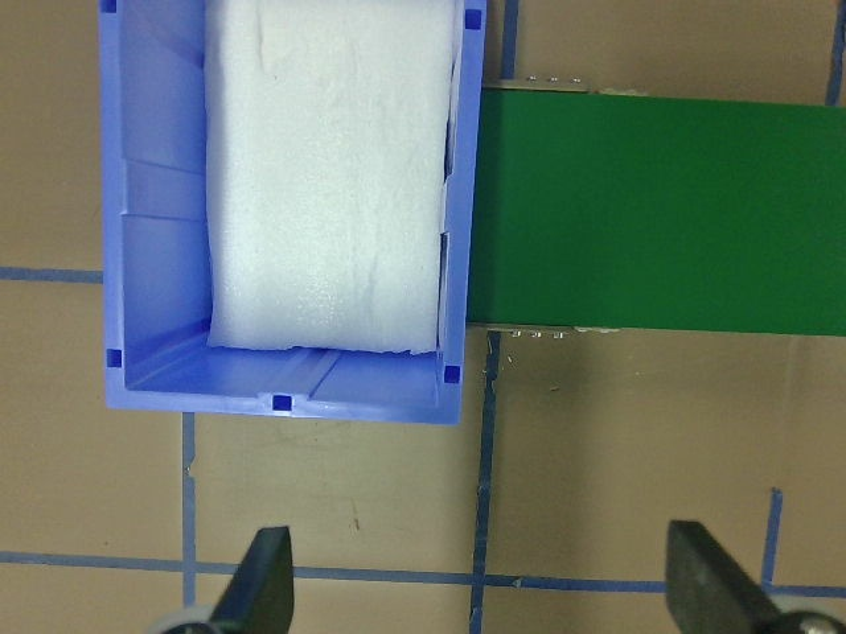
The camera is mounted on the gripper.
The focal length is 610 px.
Operator: Compute the distance along the gripper's forward axis from the finger tips to the green conveyor belt. (in cm)
Robot: ~25.1cm
Operator: sideways move needed to align with the green conveyor belt in cm?
Robot: 11.9cm to the right
